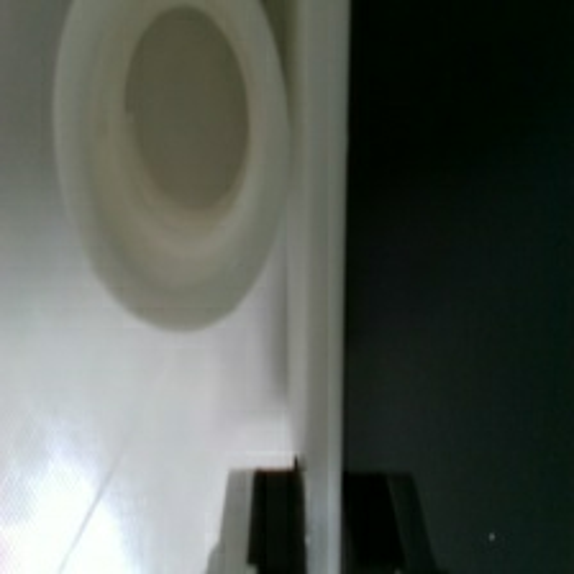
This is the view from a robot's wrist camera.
1. Not the pixel distance, the real one: how far is the spot at pixel (32, 265) from the spot at pixel (39, 367) in centimeters? Tell me briefly.
Just about 1.8 centimetres.
2. depth of the spot at pixel (39, 367)
(in centimeters) Tell me briefly.
The depth is 11.9 centimetres.
3. Judging from the image, how far is the spot at pixel (436, 413) from the spot at pixel (85, 357) in centimeters? Tell me briefly.
Best guess: 10.7 centimetres.
4. How far off is the spot at pixel (32, 265) from whoever took this picture in centimeters? Tell me briefly.
It's 11.3 centimetres away.
5. From the camera's point of view, is the spot at pixel (436, 413) more than 9 centimetres away? (Y/N)
Y
6. How far away does the spot at pixel (6, 280) sit from the point where this was shot in centimeters? Tell me briefly.
It's roughly 11.3 centimetres from the lens.
7. what is distance of the spot at pixel (144, 367) to the camera
(in centimeters) Tell me briefly.
Its depth is about 12.0 centimetres.
